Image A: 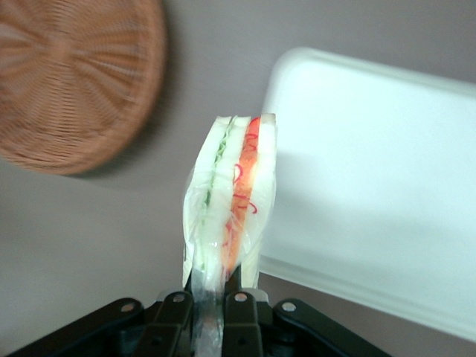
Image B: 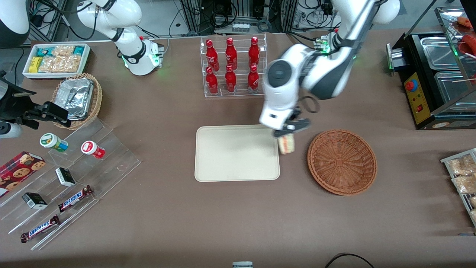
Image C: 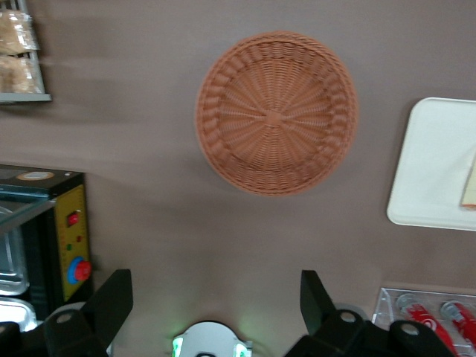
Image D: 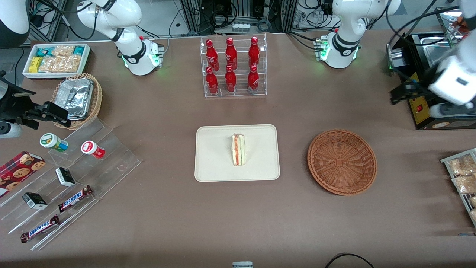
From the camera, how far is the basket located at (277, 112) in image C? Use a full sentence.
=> As far as I can tell, the basket located at (277, 112) in image C is 56.0 cm from the camera.
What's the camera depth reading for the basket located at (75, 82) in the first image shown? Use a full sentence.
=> The distance between the lens and the basket located at (75, 82) in the first image shown is 35.6 cm.
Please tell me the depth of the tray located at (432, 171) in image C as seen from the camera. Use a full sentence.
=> The tray located at (432, 171) in image C has a depth from the camera of 59.1 cm.
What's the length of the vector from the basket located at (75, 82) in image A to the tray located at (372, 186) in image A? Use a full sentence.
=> The distance from the basket located at (75, 82) in image A to the tray located at (372, 186) in image A is 37.9 cm.
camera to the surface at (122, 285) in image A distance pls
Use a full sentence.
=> Measured from the camera, the surface at (122, 285) in image A is 41.3 cm away.
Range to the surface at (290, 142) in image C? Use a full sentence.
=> The camera sees the surface at (290, 142) in image C at a depth of 57.4 cm.
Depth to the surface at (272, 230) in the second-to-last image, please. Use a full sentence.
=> From the lens, the surface at (272, 230) in the second-to-last image is about 64.9 cm away.
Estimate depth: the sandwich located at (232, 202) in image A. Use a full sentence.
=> The camera is separated from the sandwich located at (232, 202) in image A by 13.9 cm.
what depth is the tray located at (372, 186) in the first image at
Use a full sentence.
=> The distance between the camera and the tray located at (372, 186) in the first image comes out to 32.7 cm.
